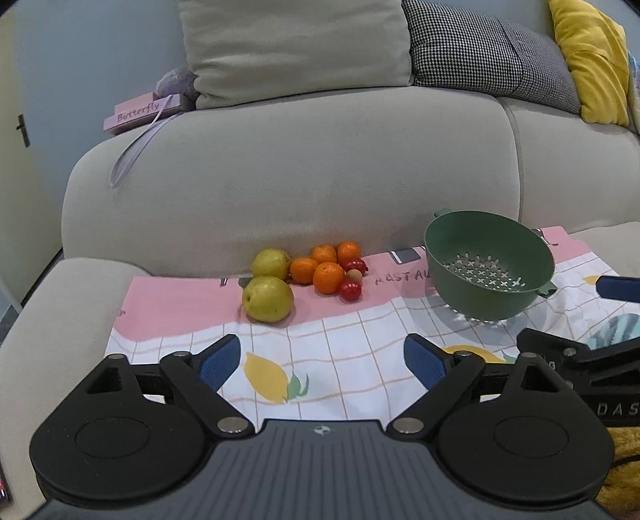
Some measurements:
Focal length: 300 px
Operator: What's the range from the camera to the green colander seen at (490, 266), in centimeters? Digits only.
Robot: 44.5
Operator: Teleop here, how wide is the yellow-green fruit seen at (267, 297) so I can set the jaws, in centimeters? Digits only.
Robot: 7.0
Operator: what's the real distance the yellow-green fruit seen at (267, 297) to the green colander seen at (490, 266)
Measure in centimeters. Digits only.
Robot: 36.0
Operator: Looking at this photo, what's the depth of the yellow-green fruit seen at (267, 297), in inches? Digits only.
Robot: 15.1
